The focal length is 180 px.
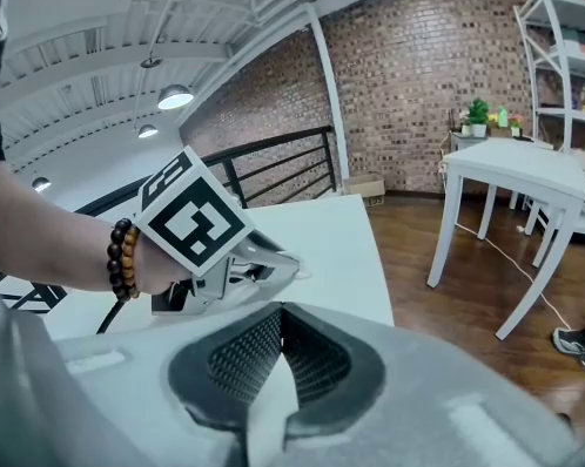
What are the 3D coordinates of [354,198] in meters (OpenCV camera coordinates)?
(0.156, -0.085, 0.431)

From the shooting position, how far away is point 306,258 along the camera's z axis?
281mm

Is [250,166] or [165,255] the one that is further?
[250,166]

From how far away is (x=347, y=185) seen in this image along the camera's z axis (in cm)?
199.0

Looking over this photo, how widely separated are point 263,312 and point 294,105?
9.099ft

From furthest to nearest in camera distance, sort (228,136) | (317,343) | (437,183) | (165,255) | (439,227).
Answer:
1. (228,136)
2. (437,183)
3. (439,227)
4. (165,255)
5. (317,343)

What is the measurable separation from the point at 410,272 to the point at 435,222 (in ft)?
2.407

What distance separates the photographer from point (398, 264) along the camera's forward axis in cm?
118.8

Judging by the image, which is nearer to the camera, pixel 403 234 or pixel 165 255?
pixel 165 255

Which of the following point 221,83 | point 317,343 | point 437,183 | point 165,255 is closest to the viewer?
point 317,343

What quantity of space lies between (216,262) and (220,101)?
4141 millimetres

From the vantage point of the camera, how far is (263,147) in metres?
1.354

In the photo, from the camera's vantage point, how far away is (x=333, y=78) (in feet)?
5.112

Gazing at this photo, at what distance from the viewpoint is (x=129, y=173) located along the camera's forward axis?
3.758 metres

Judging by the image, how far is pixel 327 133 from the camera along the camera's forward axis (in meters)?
2.116

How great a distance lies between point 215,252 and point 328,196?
89.81 inches

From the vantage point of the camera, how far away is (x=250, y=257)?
176mm

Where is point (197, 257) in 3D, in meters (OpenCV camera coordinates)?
(-0.073, 0.020, 0.128)

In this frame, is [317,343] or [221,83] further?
[221,83]

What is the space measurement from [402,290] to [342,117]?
78.24 inches

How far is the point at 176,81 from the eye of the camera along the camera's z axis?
263.8 centimetres

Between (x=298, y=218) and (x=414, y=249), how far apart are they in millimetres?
1277

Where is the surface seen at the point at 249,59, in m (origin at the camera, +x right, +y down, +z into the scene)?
(-0.657, -2.758, 2.016)
